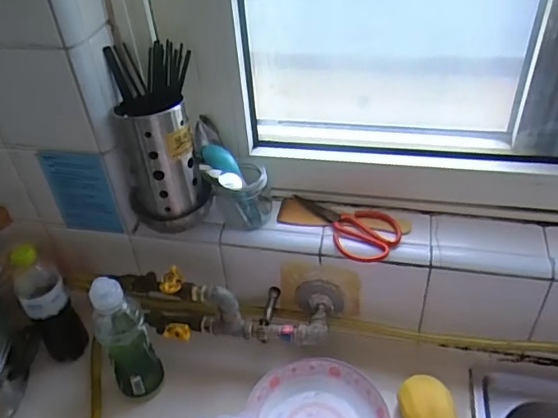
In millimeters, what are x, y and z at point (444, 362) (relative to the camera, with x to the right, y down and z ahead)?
(249, 232, 795)

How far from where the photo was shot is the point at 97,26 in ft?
2.162

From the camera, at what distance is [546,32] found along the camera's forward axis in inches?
25.33

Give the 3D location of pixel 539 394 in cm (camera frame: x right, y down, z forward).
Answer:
(37.3, 26.7, 76.2)

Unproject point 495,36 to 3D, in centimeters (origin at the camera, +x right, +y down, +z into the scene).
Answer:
(27.6, -22.1, 67.8)

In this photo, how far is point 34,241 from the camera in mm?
853

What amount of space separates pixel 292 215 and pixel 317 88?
0.640ft

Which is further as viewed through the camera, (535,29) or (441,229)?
(441,229)

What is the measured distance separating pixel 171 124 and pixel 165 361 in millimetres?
493

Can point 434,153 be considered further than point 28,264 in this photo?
Yes

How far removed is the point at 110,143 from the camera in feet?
2.346

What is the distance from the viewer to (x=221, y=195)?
772mm

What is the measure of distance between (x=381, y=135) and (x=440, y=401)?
380 mm

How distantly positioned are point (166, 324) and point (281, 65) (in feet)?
1.374

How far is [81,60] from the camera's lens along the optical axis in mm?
644

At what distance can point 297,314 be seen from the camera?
2.695 feet

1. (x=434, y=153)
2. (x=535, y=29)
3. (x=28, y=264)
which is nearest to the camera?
(x=535, y=29)

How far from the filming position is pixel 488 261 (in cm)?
71.8

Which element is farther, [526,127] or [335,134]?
[335,134]

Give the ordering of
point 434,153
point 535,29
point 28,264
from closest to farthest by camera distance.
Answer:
1. point 535,29
2. point 28,264
3. point 434,153

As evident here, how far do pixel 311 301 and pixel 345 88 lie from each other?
32.3 centimetres

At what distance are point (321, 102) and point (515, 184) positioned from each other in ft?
0.993

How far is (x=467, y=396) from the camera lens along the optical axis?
2.478 feet
